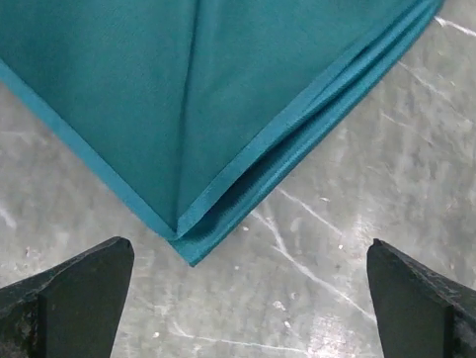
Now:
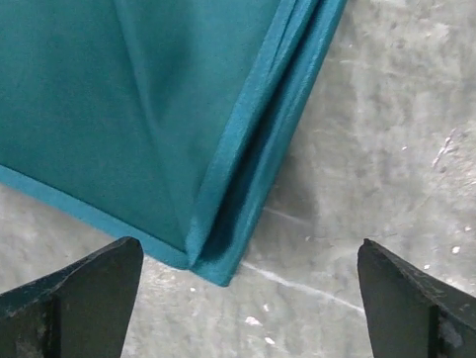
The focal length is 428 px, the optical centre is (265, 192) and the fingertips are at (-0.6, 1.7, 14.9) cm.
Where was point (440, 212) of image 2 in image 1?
[437, 250]
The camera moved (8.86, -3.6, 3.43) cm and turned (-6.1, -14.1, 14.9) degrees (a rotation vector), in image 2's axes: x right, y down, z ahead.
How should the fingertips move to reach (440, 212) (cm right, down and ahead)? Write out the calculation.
Same point in image 1: (437, 250)
Lens distortion: small
With the camera's turn undone = (437, 250) rotated by (6.1, 14.1, -14.9) degrees = (579, 142)
Shift in x = 579 - 440 = 139 px
Pixels from centre = 579 - 265 = 314 px
Depth = (focal length * move right - pixels from centre * move ahead) / shift = (428 * 8.86 - 314 * 3.43) / 139 = (3792.08 - 1077.02) / 139 = 2715.06 / 139 = 19.5 cm
Right of the camera = (x - centre x) * depth / focal length = (440 - 265) * 19.5 / 428 = 8.0 cm
Down from the camera = (y - centre y) * depth / focal length = (212 - 192) * 19.5 / 428 = 0.9 cm
Offset = (right, down, depth) - fingertips = (8.0, 0.9, 19.5) - (-0.6, 1.7, 14.9) = (8.6, -0.8, 4.6) cm
Would closing now pinch that exact spot? no
